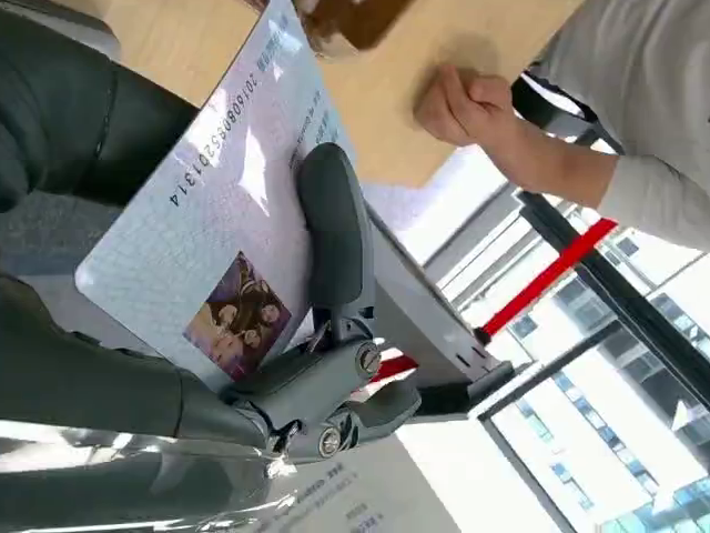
How far off is the point at [348, 512] from whoever took this picture?
It's roughly 10.6 ft from the lens.
Can you tell if the point at [514, 195] is more than 7 ft away from the camera? Answer yes or no.
yes
For the log: distance between the point at [577, 462] and the point at [568, 328]?
Around 3.2 ft.
The point at [577, 462] is how far from the camera?
11.5 ft or so.
Distance of the point at [415, 290] from the lens?
That's 4.8 ft.
